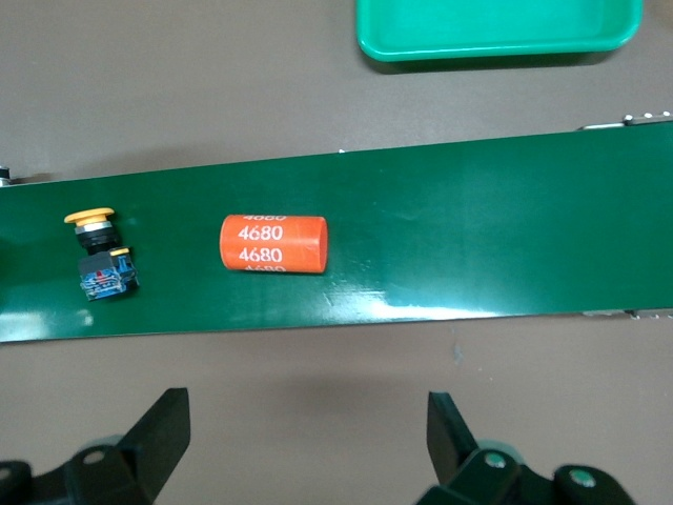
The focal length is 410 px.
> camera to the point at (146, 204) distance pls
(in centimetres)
36.5 centimetres.
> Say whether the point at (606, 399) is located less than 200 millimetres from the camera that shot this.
No.
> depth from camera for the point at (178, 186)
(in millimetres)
361 millimetres.
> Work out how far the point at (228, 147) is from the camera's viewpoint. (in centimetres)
43.0 centimetres.
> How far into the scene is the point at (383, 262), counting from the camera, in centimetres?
34.6 centimetres.
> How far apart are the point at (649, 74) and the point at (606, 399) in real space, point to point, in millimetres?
317 millimetres.
